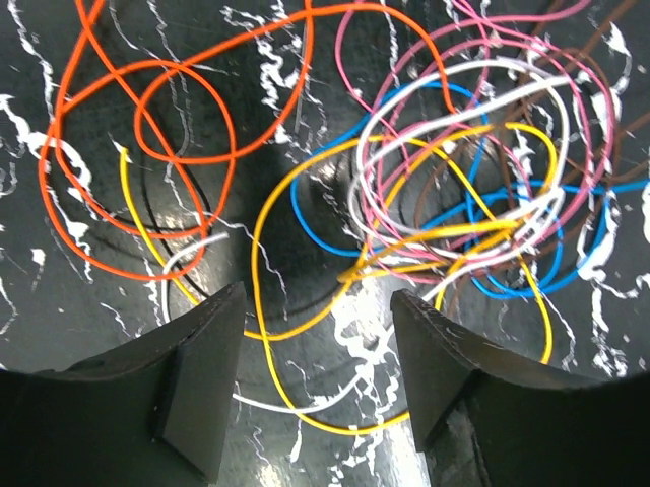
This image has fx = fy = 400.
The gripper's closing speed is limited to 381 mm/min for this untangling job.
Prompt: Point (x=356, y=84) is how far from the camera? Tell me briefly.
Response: The range from the camera to point (x=356, y=84) is 17.1 cm.

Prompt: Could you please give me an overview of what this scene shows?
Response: Several colourful cables or cords, including orange, yellow, white, pink, blue and brown ones, lie on a dark marble-patterned surface. The orange one loops loosely on the left, while many of the others are tangled together on the right. Two black gripper fingers reach in from the bottom of the view.

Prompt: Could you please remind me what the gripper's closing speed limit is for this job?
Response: 381 mm/min.

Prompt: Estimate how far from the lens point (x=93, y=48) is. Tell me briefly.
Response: Point (x=93, y=48) has a depth from the camera of 15.5 cm.

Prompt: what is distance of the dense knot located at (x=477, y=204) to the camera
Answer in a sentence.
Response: As far as I can tell, the dense knot located at (x=477, y=204) is 18.8 cm from the camera.

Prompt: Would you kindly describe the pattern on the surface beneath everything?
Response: It is dark with irregular white veins and blotches, much like marble.

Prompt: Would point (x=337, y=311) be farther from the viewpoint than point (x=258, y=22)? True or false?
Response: True.

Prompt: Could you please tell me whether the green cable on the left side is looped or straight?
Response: The cable looping on the left side is orange rather than green, and it is looped.

